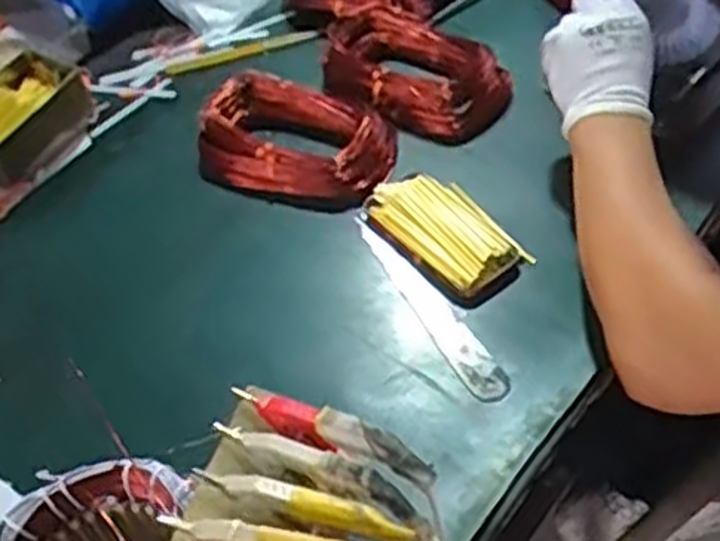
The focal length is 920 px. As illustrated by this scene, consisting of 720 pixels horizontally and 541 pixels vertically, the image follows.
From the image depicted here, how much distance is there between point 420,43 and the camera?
3.245 feet

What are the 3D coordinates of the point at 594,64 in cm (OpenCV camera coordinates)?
(20.7, -18.1, 81.3)

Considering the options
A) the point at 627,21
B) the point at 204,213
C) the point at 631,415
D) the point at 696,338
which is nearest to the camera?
the point at 696,338

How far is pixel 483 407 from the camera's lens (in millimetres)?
720

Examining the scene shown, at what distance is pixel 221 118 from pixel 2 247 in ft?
0.829

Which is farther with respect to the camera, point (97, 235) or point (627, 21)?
point (97, 235)

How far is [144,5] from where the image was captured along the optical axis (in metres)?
1.065

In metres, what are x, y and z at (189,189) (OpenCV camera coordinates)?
(-0.172, -0.082, 0.931)

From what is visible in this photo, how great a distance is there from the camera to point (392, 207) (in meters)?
0.854

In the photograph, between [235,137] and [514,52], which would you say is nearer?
[235,137]

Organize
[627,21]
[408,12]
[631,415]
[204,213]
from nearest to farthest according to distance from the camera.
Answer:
1. [627,21]
2. [204,213]
3. [408,12]
4. [631,415]

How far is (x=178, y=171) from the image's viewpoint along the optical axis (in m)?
0.944

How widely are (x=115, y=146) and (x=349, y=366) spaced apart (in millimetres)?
382

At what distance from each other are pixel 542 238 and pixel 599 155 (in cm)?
11.3

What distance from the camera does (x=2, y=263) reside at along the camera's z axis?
90.3cm

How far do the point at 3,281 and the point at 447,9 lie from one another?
0.580 meters

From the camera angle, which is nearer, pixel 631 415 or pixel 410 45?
pixel 410 45

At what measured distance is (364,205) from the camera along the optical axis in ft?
2.831

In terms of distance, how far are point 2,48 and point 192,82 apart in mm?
230

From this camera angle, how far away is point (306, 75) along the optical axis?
3.772ft

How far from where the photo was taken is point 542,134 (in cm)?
93.2

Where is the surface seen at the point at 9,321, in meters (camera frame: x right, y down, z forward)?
(-0.344, 0.050, 0.906)

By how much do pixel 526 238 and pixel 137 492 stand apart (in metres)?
0.459
